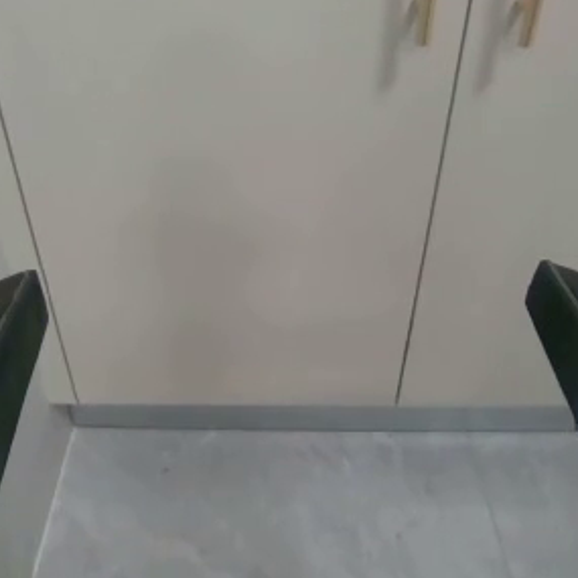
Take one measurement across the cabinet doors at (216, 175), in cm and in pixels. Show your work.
Actual size ≈ 38.0 cm
Opposite edges: (21, 175), (435, 175)
Size in the image = 435 - 21 = 414 px
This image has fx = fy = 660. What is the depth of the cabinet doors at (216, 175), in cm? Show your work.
Distance from the camera = focal length · actual size / size in the image = 660 · 38.0 / 414 = 60.6 cm
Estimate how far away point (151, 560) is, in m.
0.762
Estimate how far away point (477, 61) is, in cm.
53.7
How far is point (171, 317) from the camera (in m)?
0.714
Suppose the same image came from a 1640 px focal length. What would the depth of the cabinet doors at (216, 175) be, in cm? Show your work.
Distance from the camera = focal length · actual size / size in the image = 1640 · 38.0 / 414 = 150.5 cm
